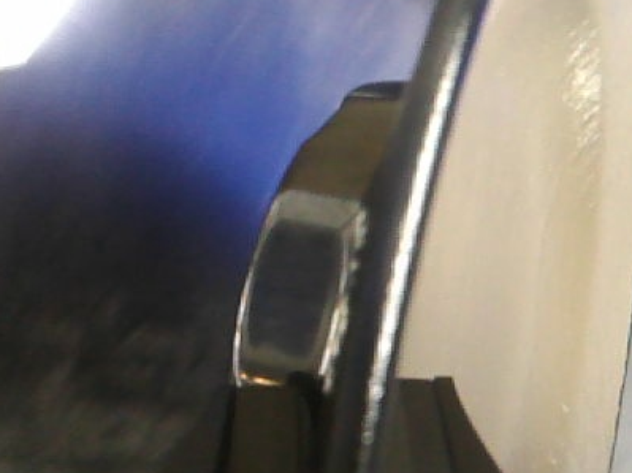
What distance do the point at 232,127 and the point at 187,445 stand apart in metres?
0.16

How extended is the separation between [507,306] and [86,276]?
0.347 feet

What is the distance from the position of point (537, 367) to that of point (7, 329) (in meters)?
0.14

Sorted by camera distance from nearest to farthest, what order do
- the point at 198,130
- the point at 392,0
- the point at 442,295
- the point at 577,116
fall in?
the point at 442,295 → the point at 577,116 → the point at 198,130 → the point at 392,0

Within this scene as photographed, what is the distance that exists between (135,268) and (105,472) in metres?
0.05

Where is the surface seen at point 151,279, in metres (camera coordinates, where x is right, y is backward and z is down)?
(-0.044, -0.210, 0.012)

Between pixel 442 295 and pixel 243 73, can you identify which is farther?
pixel 243 73

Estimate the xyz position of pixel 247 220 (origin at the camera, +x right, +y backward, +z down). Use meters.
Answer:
(-0.021, -0.237, -0.005)

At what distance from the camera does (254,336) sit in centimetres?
10.3

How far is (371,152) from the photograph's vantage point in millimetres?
99

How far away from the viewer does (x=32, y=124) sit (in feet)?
0.68

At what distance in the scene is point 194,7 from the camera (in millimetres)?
236

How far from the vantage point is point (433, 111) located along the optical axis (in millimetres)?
84

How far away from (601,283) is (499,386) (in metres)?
0.05

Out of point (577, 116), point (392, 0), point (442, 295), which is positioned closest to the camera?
point (442, 295)

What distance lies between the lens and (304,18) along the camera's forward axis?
26.2 cm

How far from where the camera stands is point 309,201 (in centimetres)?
9.9

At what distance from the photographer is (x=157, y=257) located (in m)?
0.21

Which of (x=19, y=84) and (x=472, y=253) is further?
(x=19, y=84)

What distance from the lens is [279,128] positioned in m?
0.25

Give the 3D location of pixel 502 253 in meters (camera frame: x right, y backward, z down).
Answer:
(0.045, -0.187, 0.004)

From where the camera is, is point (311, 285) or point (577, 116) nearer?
point (311, 285)

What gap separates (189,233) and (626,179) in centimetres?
12.3
